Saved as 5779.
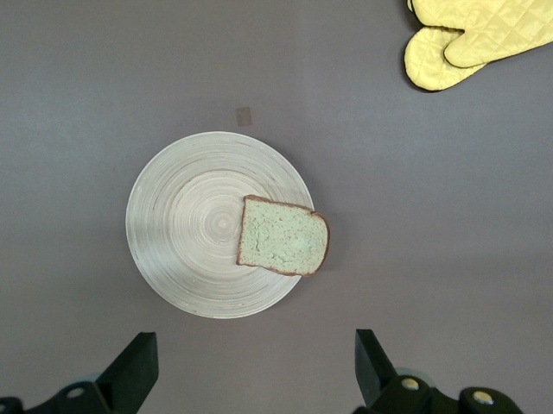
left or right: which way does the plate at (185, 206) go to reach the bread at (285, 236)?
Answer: Right.
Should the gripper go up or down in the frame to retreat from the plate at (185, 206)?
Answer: Down.
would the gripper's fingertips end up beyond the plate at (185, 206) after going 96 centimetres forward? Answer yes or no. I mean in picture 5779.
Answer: Yes.
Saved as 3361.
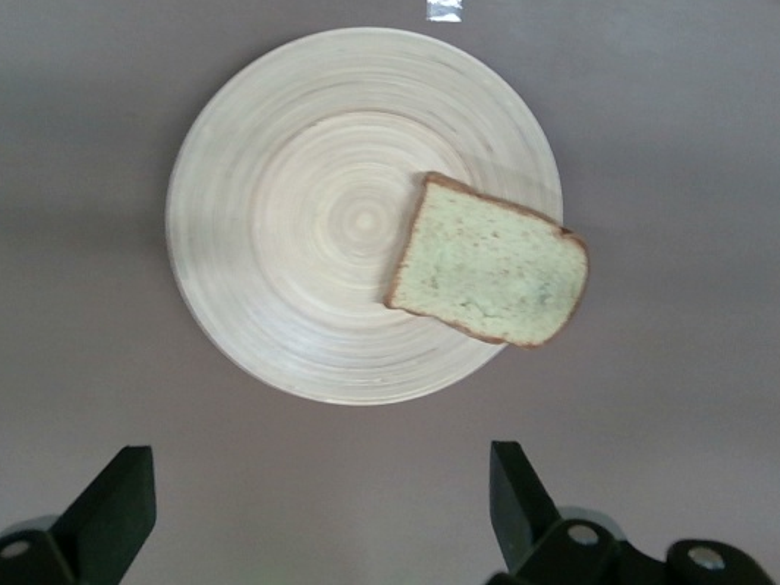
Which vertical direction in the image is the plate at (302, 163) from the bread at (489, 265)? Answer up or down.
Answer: Up.
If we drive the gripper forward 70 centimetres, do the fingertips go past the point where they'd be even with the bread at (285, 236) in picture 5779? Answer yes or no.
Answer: Yes.
